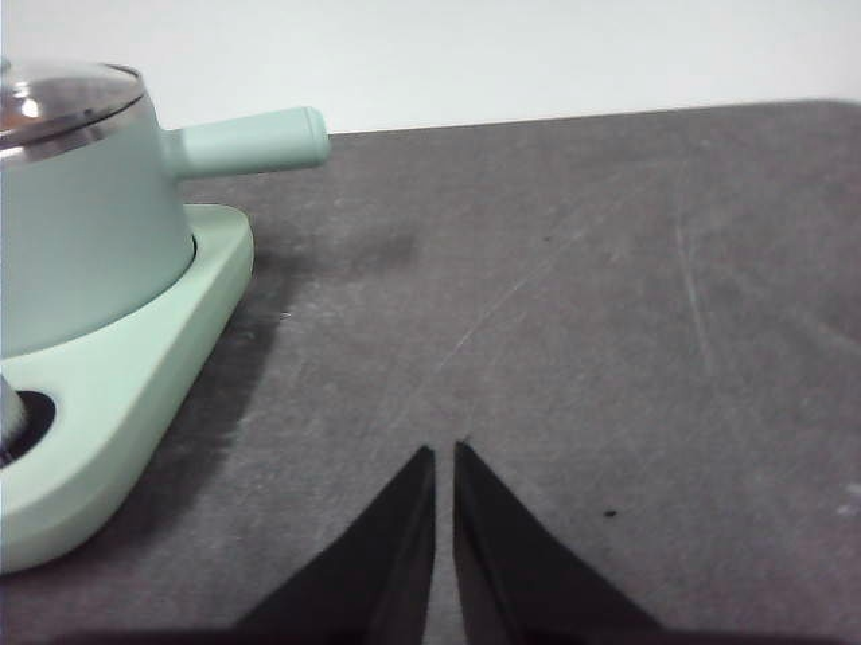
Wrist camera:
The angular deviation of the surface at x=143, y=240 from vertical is 1°.
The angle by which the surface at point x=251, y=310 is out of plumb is 90°.
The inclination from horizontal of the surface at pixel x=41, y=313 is 89°.
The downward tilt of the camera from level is 34°.
